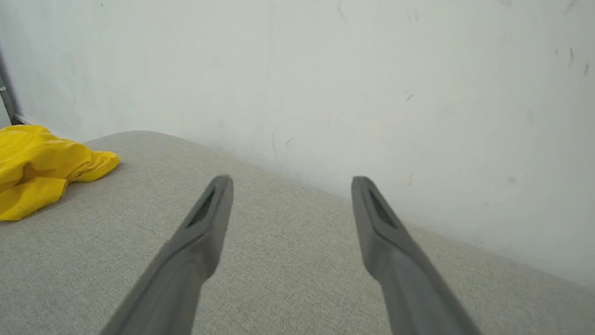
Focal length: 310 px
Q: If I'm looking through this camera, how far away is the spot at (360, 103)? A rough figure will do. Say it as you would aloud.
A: eighteen inches
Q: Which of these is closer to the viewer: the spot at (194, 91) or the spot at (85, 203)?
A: the spot at (85, 203)
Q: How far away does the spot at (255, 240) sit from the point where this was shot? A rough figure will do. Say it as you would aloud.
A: thirteen inches
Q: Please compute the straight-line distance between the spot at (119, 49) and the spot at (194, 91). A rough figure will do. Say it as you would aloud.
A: ten inches
